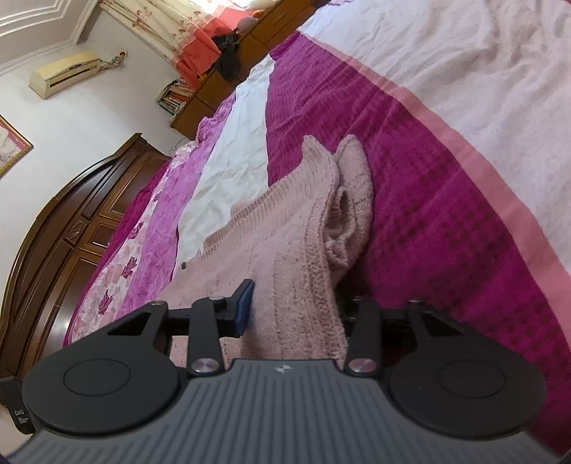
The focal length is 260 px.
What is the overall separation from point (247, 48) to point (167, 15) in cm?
93.3

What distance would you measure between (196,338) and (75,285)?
133.0cm

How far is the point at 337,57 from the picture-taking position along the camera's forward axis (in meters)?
0.374

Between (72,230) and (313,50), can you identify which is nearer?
(313,50)

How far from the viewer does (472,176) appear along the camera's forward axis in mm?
100

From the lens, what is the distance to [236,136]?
619mm

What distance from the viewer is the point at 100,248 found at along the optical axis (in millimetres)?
1138

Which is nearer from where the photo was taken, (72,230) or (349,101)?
(349,101)

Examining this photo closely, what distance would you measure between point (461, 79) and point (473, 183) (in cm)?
11.0

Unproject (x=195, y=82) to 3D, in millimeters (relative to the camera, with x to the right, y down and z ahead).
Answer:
(-850, -1336, 2187)

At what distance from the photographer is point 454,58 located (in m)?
0.149

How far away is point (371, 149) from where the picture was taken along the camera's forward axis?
0.626 feet

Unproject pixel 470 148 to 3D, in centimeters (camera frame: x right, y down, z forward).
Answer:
(9.9, -4.0, 11.3)

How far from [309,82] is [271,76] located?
431mm

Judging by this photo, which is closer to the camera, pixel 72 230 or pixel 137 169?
pixel 72 230

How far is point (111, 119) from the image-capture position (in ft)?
5.989

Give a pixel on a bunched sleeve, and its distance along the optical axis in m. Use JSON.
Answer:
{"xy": [352, 199], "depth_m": 0.162}

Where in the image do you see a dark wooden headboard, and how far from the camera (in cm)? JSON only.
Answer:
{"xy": [64, 243], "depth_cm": 107.0}

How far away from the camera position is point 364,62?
0.929 ft
